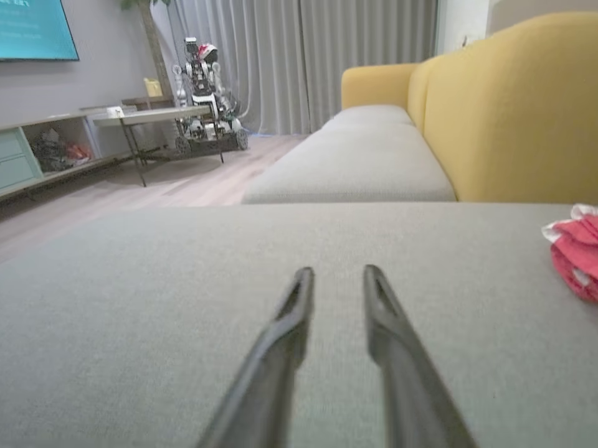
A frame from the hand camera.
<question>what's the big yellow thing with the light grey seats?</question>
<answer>it's a sofa.</answer>
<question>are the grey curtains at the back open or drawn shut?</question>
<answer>drawn shut</answer>
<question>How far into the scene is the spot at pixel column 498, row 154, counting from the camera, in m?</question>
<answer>0.60</answer>
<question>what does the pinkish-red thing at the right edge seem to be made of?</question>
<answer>it looks like it's made of soft fabric.</answer>
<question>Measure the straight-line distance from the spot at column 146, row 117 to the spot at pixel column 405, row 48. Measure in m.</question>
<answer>2.89</answer>
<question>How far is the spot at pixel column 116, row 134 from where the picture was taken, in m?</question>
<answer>2.75</answer>
